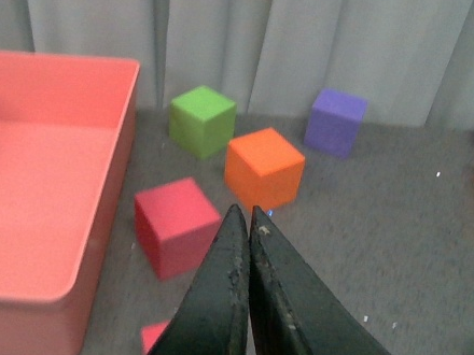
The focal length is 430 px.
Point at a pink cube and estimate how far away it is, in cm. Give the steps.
Location: (177, 219)
Opposite edges: (139, 240), (217, 212)
Span in the image = √((217 − 139)² + (240 − 212)²) = 83 px
Actual span ≈ 8.1 cm
Distance from the camera = focal length × actual span / span in the image = 430 × 8.1 / 83 = 42.0 cm
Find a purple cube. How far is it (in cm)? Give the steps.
Location: (337, 112)
Opposite edges: (324, 150), (344, 93)
Span in the image = √((344 − 324)² + (150 − 93)²) = 60 px
Actual span ≈ 8.3 cm
Distance from the camera = focal length × actual span / span in the image = 430 × 8.3 / 60 = 59.5 cm
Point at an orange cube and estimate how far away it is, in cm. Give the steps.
Location: (263, 168)
Opposite edges: (225, 168), (303, 168)
Span in the image = 303 − 225 = 78 px
Actual span ≈ 8.8 cm
Distance from the camera = focal length × actual span / span in the image = 430 × 8.8 / 78 = 48.5 cm
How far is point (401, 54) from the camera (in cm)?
58.1
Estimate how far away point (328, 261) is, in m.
0.43
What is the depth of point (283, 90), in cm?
61.7
